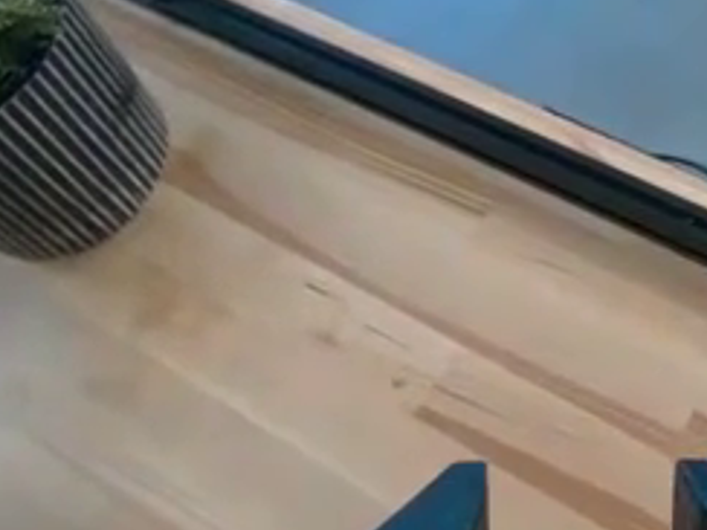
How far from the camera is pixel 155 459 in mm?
493

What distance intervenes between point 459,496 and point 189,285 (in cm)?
45.9

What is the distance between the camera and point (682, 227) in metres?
0.459

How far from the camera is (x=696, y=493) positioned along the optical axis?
90 mm

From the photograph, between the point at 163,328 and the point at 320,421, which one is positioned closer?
the point at 320,421

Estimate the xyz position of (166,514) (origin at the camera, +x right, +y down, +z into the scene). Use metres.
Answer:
(-0.091, 0.125, 0.478)

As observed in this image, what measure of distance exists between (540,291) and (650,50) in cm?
124.0

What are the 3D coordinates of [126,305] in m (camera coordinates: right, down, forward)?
(-0.123, 0.024, 0.543)

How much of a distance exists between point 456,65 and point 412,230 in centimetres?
121.2

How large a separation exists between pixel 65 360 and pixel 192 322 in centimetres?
7.3

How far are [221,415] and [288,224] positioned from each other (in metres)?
0.114

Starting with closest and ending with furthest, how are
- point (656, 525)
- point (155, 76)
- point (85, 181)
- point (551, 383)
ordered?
point (656, 525), point (551, 383), point (85, 181), point (155, 76)

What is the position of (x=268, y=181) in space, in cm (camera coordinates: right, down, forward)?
(-4.6, -4.7, 55.6)

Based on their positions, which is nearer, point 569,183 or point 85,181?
point 569,183

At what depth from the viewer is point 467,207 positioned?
0.512 meters

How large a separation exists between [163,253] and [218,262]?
0.113 feet

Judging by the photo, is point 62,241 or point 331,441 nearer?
point 331,441

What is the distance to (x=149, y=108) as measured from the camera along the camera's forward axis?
57.4 cm

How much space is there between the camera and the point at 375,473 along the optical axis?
456 mm

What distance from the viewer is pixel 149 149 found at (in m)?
0.565

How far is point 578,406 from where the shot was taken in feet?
1.452

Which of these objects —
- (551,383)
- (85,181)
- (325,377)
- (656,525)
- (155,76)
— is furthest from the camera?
(155,76)

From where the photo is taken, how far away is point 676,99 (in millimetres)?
1520
